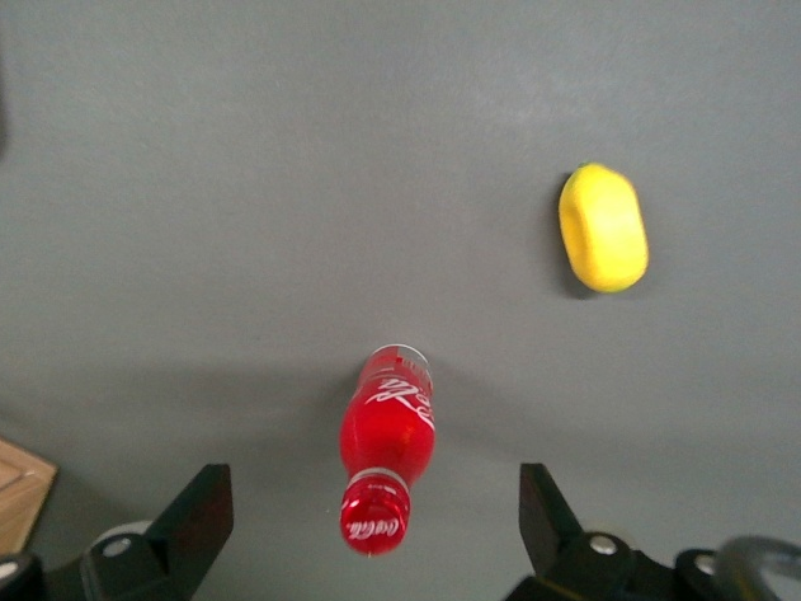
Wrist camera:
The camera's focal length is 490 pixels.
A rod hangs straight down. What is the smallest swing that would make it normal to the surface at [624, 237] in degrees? 4
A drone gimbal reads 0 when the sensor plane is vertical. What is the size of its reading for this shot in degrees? 82
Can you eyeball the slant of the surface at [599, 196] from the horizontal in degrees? 24
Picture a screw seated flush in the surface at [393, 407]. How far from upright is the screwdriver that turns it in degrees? 76
